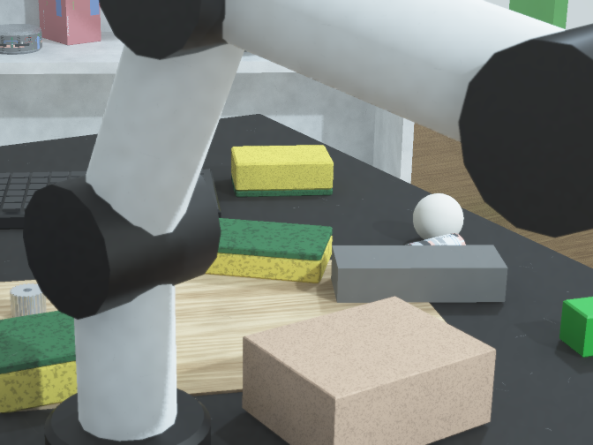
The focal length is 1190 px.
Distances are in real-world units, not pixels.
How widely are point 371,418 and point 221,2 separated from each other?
0.917 ft

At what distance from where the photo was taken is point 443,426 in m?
0.72

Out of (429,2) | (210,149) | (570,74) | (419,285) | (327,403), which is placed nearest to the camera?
(570,74)

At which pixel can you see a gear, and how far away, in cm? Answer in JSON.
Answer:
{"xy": [26, 300], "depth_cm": 86.1}

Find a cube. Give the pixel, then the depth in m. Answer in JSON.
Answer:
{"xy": [592, 326], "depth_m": 0.830}

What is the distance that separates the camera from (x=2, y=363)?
0.73 m

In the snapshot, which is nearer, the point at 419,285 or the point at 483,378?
the point at 483,378

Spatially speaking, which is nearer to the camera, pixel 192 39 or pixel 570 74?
pixel 570 74

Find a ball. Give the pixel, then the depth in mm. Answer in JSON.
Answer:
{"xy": [438, 216], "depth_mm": 1022}

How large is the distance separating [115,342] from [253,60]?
1.26 m

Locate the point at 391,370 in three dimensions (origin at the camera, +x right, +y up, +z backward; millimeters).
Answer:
(55, -86, -694)

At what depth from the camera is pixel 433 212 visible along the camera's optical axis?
3.358 ft

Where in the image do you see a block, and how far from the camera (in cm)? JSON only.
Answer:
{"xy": [418, 274], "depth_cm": 91.1}

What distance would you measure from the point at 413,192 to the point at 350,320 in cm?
44.2

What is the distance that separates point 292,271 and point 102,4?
43.9 cm

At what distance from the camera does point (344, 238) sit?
1055 mm

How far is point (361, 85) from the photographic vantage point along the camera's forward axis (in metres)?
0.48

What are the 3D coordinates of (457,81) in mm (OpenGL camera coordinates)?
(61, 53, -453)

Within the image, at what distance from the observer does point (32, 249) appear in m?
0.63

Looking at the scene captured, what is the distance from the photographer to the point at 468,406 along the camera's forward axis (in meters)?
0.73

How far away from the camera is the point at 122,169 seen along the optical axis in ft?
1.90
